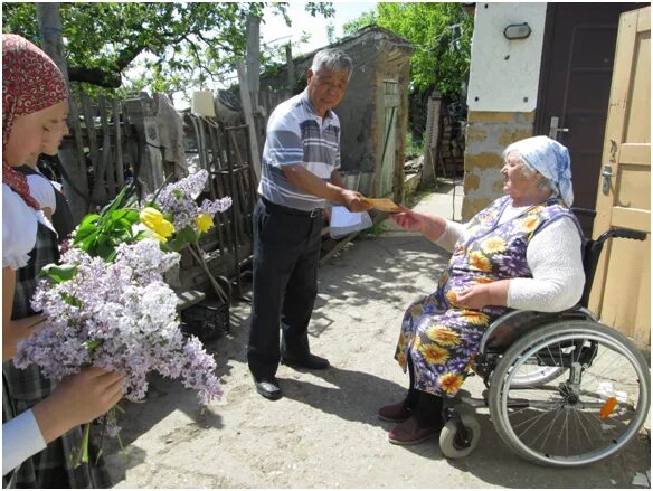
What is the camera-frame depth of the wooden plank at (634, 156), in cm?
336.3
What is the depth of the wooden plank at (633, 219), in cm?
341.0
